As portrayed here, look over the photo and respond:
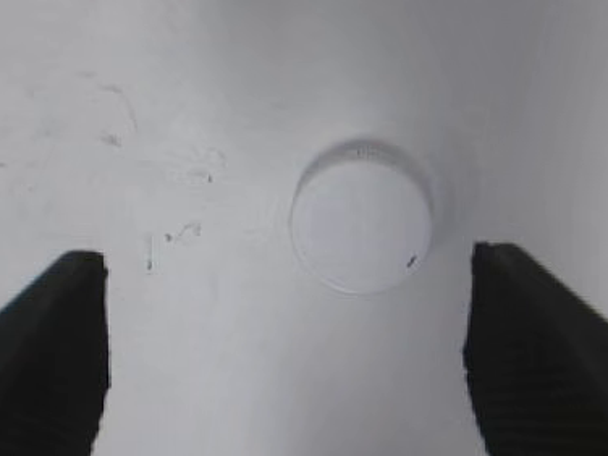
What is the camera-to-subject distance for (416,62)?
8.25 inches

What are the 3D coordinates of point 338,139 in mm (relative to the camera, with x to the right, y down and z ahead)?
(10, -24, 219)

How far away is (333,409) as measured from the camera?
24.7 cm

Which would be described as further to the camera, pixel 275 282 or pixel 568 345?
pixel 275 282

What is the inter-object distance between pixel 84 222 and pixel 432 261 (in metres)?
0.10

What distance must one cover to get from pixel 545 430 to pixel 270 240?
0.14 m

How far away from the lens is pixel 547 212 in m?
0.22

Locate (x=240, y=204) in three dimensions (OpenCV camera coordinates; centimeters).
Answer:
(-1.8, -0.7, 22.9)

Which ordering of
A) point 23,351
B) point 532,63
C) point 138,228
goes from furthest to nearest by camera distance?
point 138,228, point 532,63, point 23,351

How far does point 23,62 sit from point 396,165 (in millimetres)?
109

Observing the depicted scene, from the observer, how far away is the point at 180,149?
8.86 inches

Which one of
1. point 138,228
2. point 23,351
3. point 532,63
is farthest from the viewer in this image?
point 138,228

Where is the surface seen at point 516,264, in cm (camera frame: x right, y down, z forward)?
(2.9, 0.5, 11.0)

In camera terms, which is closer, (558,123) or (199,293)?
(558,123)

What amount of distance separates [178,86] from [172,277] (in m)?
0.06

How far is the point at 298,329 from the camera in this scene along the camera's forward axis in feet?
0.79

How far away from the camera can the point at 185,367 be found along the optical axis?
24.8 cm

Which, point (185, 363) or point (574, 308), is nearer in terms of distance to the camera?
point (574, 308)

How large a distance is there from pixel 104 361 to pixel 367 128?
0.383ft

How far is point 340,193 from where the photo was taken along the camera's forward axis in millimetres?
222

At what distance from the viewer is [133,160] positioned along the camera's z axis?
0.23m

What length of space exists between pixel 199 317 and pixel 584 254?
112 mm

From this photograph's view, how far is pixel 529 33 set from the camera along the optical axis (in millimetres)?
204
